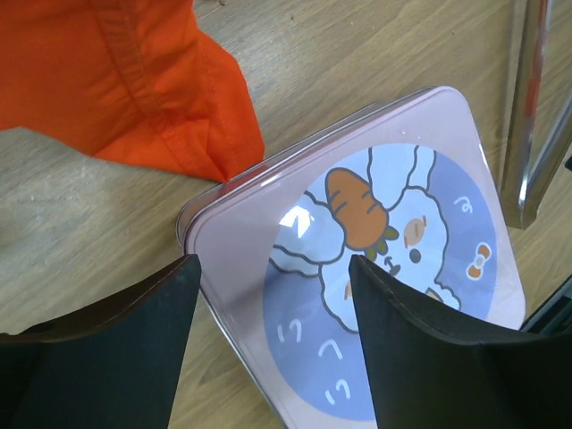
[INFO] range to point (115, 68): 104 mm
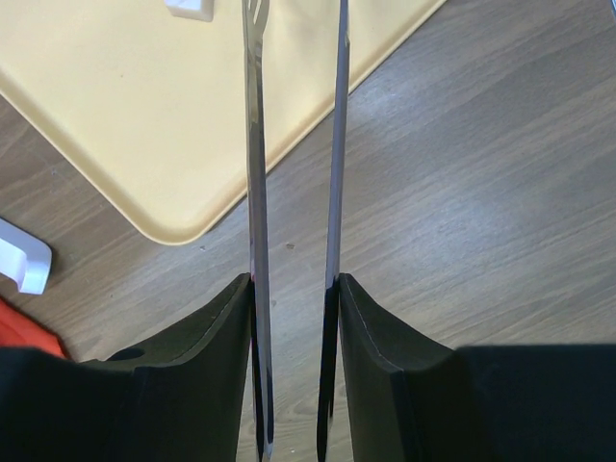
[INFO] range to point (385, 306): 284 mm
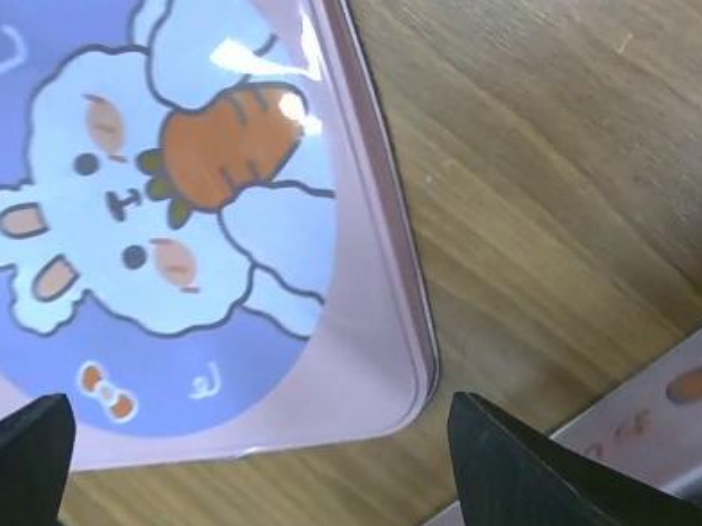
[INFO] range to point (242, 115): 194 mm
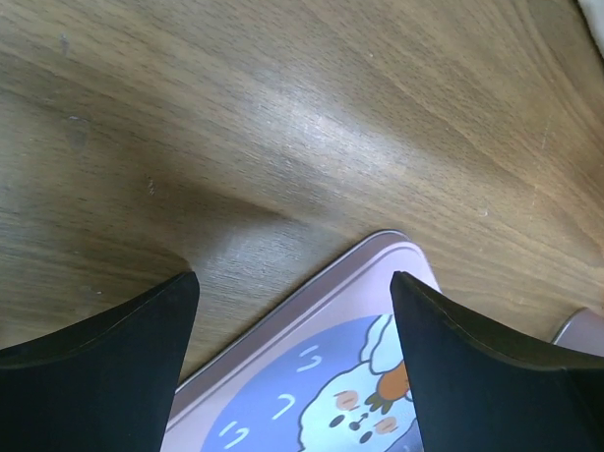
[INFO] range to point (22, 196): 119 mm
